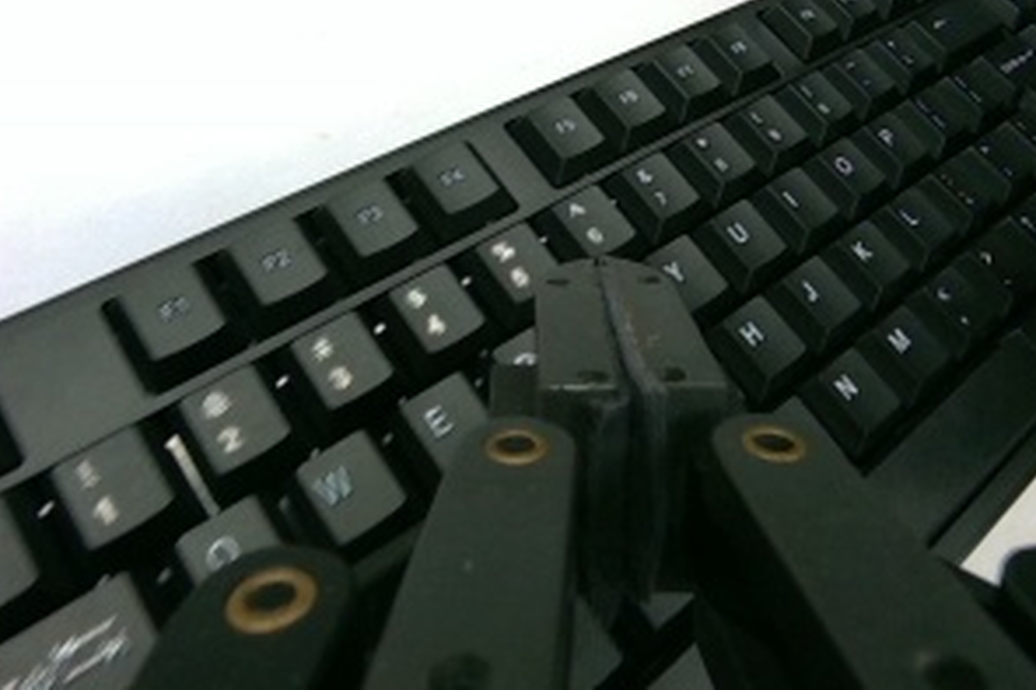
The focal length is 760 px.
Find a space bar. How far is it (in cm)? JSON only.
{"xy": [929, 474], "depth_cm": 14.2}
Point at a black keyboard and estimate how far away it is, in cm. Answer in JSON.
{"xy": [918, 187], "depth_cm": 17.8}
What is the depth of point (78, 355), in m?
0.119
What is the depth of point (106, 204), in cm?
15.3
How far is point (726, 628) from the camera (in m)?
0.068
